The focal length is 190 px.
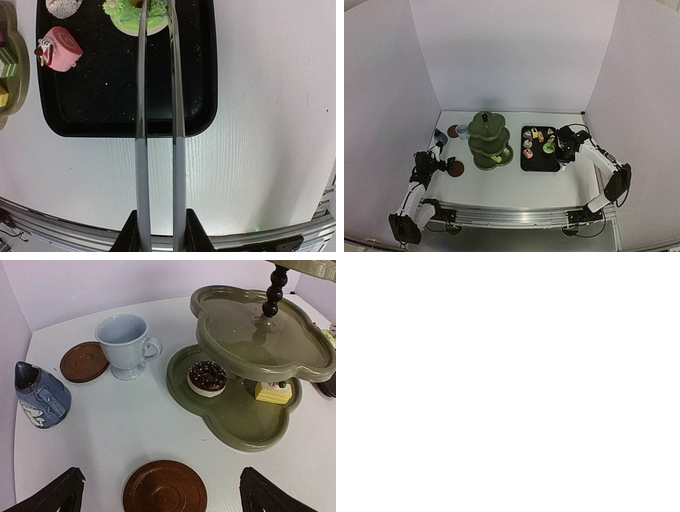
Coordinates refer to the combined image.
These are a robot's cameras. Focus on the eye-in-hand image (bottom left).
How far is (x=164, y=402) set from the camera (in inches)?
12.27

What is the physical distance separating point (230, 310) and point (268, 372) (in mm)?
140

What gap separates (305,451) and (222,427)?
169mm

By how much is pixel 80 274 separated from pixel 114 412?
382mm

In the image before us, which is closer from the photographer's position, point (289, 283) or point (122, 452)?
point (122, 452)

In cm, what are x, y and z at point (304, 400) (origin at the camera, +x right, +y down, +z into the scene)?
(29.0, 3.1, 32.2)

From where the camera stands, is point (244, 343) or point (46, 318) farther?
point (46, 318)

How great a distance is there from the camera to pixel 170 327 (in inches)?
17.39

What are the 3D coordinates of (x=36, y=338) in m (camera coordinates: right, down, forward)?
(-0.365, -0.132, 0.415)

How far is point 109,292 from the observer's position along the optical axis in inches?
18.56

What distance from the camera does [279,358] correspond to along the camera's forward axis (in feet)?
0.640

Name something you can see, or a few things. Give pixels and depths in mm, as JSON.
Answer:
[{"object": "yellow cake", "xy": [273, 391], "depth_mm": 291}, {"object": "mug", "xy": [124, 344], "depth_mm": 258}, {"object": "pot", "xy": [41, 396], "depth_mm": 227}, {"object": "chocolate cake", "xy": [207, 377], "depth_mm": 308}]

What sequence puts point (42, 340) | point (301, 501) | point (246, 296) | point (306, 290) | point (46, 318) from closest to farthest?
point (301, 501) → point (246, 296) → point (42, 340) → point (46, 318) → point (306, 290)

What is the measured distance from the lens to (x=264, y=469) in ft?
0.792

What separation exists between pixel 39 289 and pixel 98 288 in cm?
17.1

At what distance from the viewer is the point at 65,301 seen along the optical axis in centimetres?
43.3

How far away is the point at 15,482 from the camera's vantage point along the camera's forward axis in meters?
0.202

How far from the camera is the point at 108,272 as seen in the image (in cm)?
42.2
